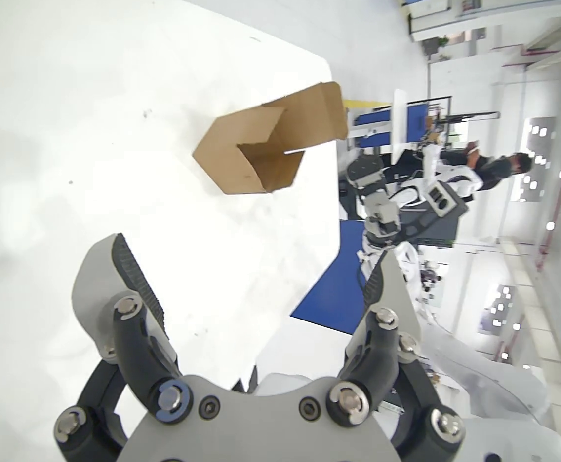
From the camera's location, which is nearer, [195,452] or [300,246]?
[195,452]

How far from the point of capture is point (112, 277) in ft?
0.25

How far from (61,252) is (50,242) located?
1.3cm

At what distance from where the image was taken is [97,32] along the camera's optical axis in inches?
8.19

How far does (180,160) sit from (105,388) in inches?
11.23

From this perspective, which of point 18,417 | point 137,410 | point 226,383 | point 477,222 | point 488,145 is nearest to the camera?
point 18,417

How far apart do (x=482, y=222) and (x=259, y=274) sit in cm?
783.2

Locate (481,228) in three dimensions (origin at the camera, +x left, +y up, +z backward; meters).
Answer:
(-5.208, 0.069, -6.336)

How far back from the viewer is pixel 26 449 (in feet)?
0.53

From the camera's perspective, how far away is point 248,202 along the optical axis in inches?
16.67

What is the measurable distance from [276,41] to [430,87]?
7.55 m

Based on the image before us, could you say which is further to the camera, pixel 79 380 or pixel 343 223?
pixel 343 223

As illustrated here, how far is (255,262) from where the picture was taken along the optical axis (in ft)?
1.49

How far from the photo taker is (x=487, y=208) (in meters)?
6.16

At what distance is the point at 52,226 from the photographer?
0.19m

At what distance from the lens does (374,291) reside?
0.10 meters

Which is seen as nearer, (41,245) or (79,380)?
(41,245)

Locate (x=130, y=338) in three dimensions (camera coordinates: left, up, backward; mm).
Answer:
(44, -32, -63)

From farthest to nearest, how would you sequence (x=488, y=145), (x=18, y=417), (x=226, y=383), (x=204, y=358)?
(x=488, y=145)
(x=226, y=383)
(x=204, y=358)
(x=18, y=417)

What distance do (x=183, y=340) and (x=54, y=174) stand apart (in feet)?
0.83

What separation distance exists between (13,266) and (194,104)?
27.1 centimetres

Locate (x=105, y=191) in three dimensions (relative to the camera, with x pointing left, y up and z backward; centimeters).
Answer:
(17.9, 4.1, -22.6)

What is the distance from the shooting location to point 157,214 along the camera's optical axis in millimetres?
276
